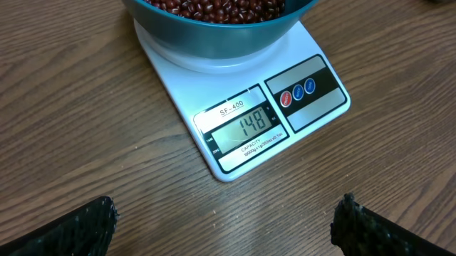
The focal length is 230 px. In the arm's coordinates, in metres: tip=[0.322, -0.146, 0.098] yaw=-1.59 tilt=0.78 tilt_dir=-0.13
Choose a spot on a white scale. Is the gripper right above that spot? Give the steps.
White scale: at (254, 99)
Going straight down, the gripper lands at: (213, 207)
Error right in the image: about 0.032 m
Error up in the image: about 0.092 m
Image right, in the arm's axes = (cos(yaw), sin(yaw)) = (cos(-1.59), sin(-1.59)) = (-0.019, -1.000)
Image up, in the arm's axes = (-sin(yaw), cos(yaw)) = (1.000, -0.019)
Move = error right * image right + error up * image up = 0.032 * (-0.019, -1.000) + 0.092 * (1.000, -0.019) = (0.091, -0.034) m
New position = tip + move = (0.322, -0.146) + (0.091, -0.034) = (0.413, -0.180) m
Distance to move = sqrt(0.091^2 + (-0.034)^2) = 0.097 m
Lined up (within 0.02 m)? 0.097 >= 0.02, so no
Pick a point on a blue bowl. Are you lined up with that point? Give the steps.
Blue bowl: at (203, 39)
Going straight down, the gripper lands at: (213, 207)
Error right in the image: about -0.014 m
Error up in the image: about 0.099 m
Image right, in the arm's axes = (cos(yaw), sin(yaw)) = (cos(-1.59), sin(-1.59)) = (-0.019, -1.000)
Image up, in the arm's axes = (-sin(yaw), cos(yaw)) = (1.000, -0.019)
Move = error right * image right + error up * image up = -0.014 * (-0.019, -1.000) + 0.099 * (1.000, -0.019) = (0.099, 0.012) m
New position = tip + move = (0.322, -0.146) + (0.099, 0.012) = (0.421, -0.134) m
Distance to move = sqrt(0.099^2 + 0.012^2) = 0.100 m
Lined up (within 0.02 m)? 0.100 >= 0.02, so no
